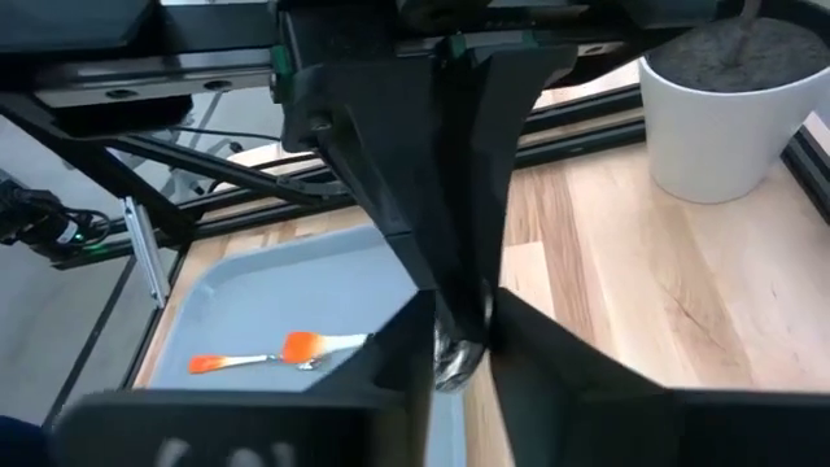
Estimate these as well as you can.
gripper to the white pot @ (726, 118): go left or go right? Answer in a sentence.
For alignment with the white pot @ (726, 118), the direction of travel is right.
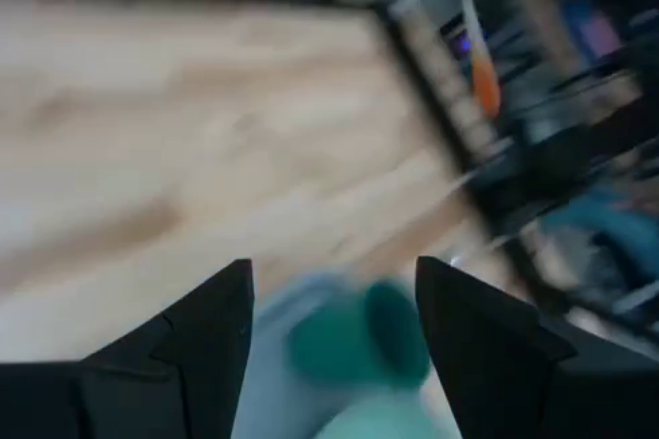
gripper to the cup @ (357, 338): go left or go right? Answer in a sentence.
For alignment with the cup @ (357, 338), the direction of travel is right.
